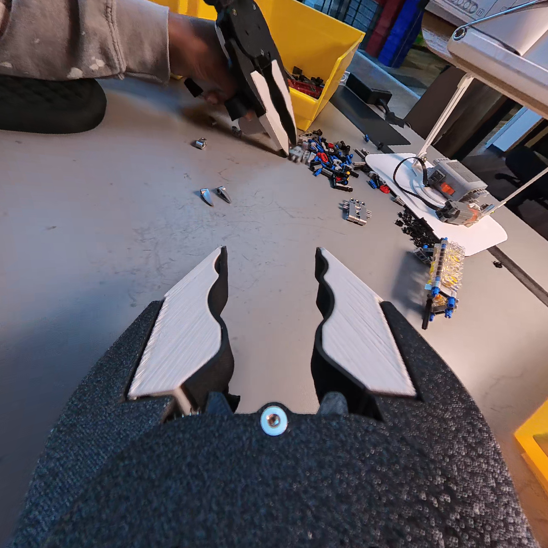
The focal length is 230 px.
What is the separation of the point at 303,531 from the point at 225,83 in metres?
0.371

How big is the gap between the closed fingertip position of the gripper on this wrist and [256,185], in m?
0.165

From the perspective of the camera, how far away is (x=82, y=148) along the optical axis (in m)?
0.244

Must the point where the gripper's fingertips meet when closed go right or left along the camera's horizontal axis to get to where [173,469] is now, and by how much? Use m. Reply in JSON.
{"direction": "left", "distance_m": 0.019}

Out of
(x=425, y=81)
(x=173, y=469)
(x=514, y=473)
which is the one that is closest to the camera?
(x=173, y=469)

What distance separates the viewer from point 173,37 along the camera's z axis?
0.256 metres

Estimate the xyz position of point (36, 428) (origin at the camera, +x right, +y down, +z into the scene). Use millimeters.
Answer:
(-129, 84, 125)

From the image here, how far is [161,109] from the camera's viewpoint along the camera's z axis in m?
0.322

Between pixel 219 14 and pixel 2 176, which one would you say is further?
pixel 219 14

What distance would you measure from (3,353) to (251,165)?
0.940ft

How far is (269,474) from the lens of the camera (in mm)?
44

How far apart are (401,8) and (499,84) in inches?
215.67

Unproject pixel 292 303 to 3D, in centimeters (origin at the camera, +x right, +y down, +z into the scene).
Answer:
(1.7, 2.6, 20.8)

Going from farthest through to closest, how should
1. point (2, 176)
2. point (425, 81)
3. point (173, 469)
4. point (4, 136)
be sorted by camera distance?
1. point (425, 81)
2. point (4, 136)
3. point (2, 176)
4. point (173, 469)

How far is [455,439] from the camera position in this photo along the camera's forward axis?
0.173 feet

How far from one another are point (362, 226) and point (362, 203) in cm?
3.8

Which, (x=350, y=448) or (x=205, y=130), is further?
(x=205, y=130)

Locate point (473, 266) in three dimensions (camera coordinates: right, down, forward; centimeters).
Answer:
(26.7, -1.1, 30.8)

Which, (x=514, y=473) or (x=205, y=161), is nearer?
(x=514, y=473)

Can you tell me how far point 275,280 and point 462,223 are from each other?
1.024ft

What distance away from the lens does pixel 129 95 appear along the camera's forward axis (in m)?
0.320

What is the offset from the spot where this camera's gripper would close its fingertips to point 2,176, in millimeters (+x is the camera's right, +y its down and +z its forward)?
(-238, -71, 49)

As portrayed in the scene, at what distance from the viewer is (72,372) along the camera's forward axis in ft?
0.465

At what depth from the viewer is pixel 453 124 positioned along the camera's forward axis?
2.044 metres

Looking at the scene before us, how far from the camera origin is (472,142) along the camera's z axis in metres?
1.576

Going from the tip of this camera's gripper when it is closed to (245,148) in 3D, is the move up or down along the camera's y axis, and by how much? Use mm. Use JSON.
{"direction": "up", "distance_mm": 161}

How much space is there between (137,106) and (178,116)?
0.170 ft
